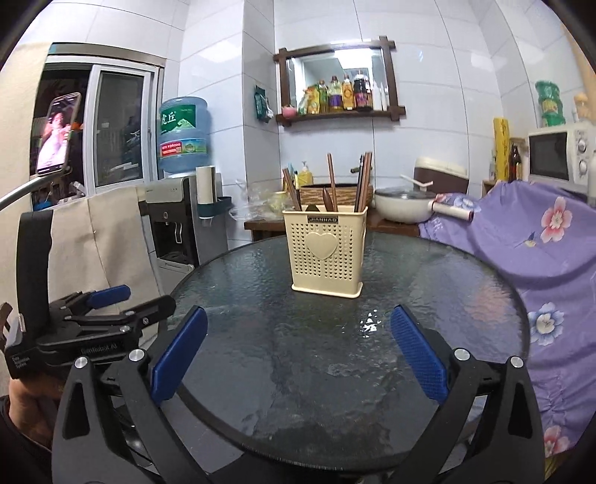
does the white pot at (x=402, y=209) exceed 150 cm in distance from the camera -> Nope.
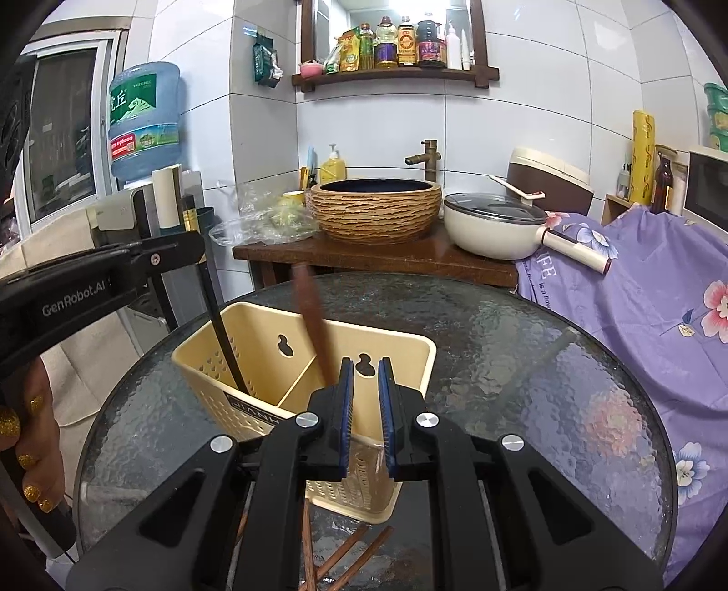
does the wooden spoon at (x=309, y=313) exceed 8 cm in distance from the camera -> Yep.
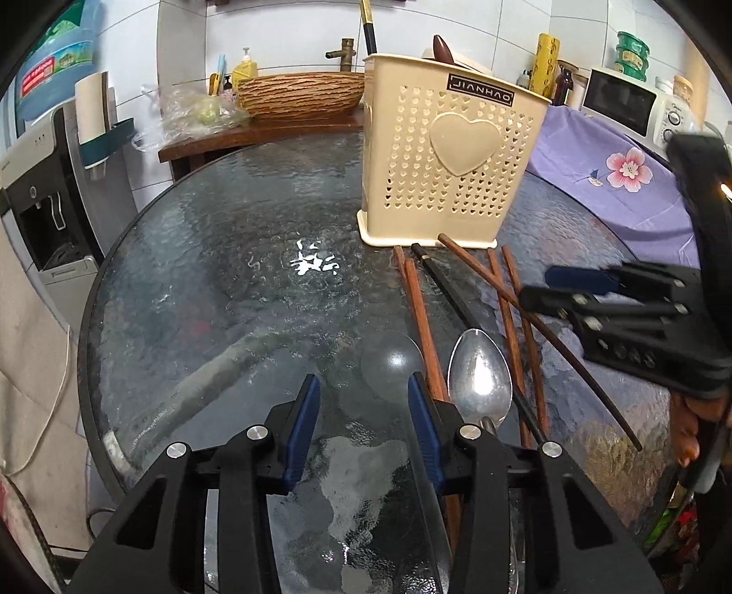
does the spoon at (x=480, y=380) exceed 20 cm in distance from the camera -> Nope.
